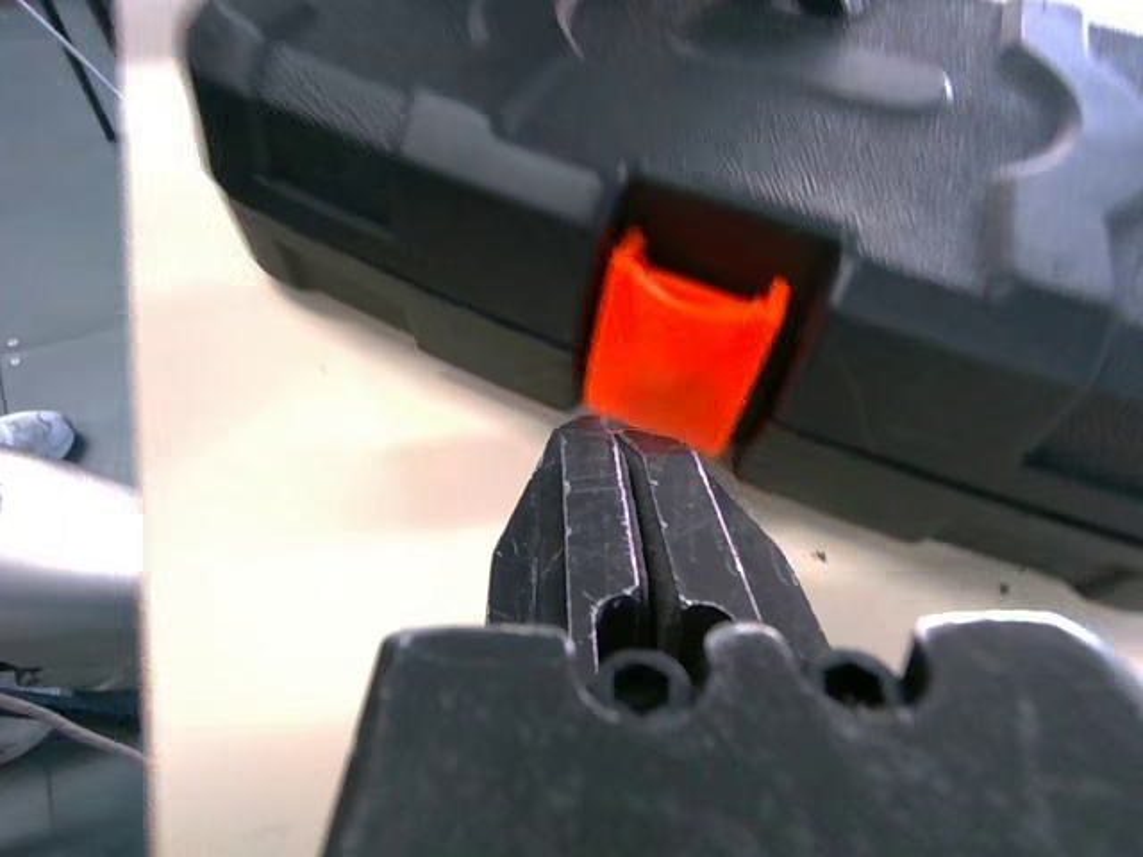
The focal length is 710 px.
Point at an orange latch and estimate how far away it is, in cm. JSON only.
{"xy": [681, 347], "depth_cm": 11.8}
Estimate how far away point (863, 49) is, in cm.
14.4
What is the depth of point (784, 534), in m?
0.144
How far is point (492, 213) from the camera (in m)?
0.123
